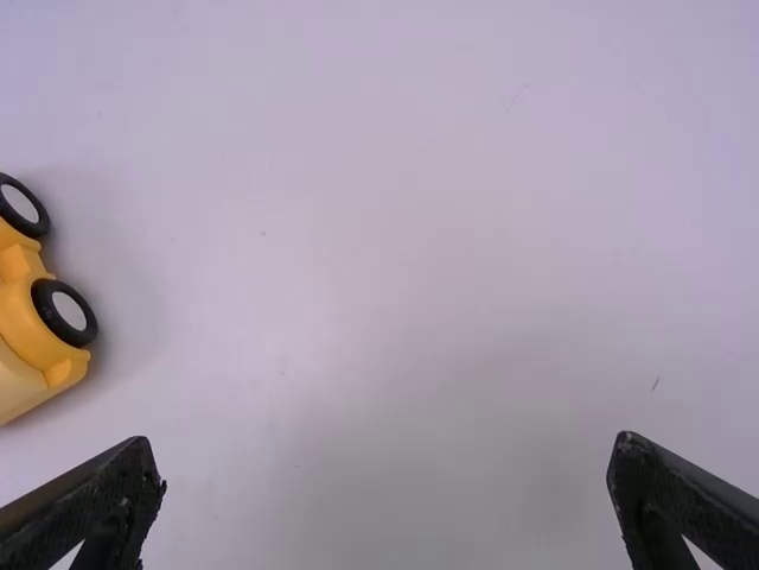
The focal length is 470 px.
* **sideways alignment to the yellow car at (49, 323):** left: 0.110 m
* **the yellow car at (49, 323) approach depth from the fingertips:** 0.061 m
